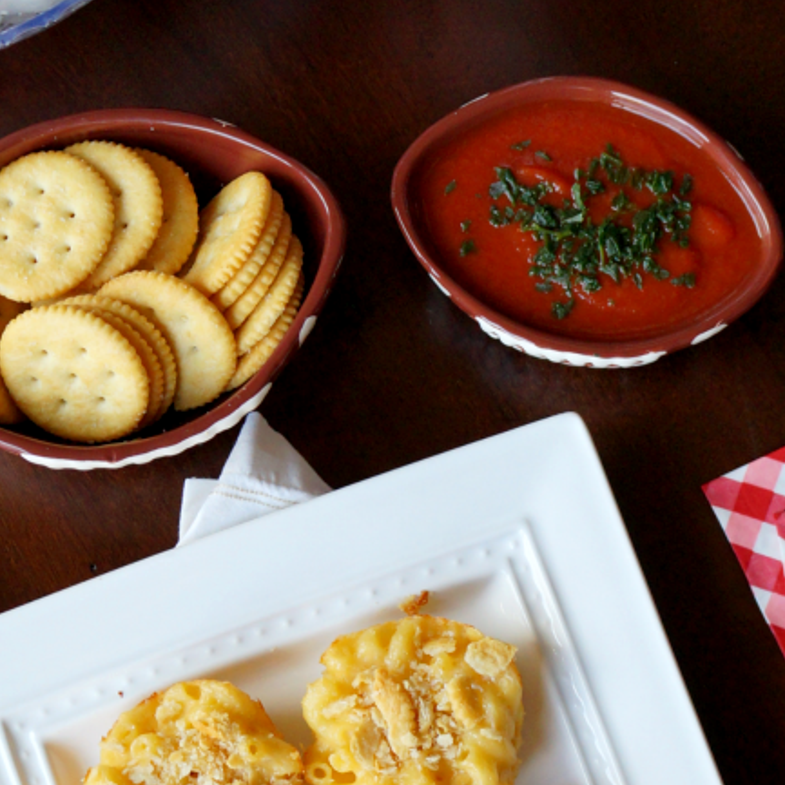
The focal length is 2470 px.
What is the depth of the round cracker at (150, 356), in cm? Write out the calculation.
Edges: (92, 292), (166, 411)
Physical size ≈ 4.2 cm
Apparent size = sqrt((166 - 92)^2 + (411 - 292)^2) = 140 px
Distance from the camera = focal length * physical size / apparent size = 2470 * 4.2 / 140 = 74.1 cm
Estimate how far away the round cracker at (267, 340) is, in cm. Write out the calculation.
Edges: (302, 298), (230, 385)
Physical size ≈ 3.4 cm
Apparent size = sqrt((302 - 230)^2 + (385 - 298)^2) = 113 px
Distance from the camera = focal length * physical size / apparent size = 2470 * 3.4 / 113 = 74.3 cm
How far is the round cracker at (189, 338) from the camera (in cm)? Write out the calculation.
Edges: (126, 271), (217, 397)
Physical size ≈ 4.6 cm
Apparent size = sqrt((217 - 126)^2 + (397 - 271)^2) = 155 px
Distance from the camera = focal length * physical size / apparent size = 2470 * 4.6 / 155 = 73.3 cm
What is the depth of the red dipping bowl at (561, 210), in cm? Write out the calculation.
Edges: (398, 223), (777, 223)
Physical size ≈ 11.5 cm
Apparent size = 777 - 398 = 379 px
Distance from the camera = focal length * physical size / apparent size = 2470 * 11.5 / 379 = 74.9 cm
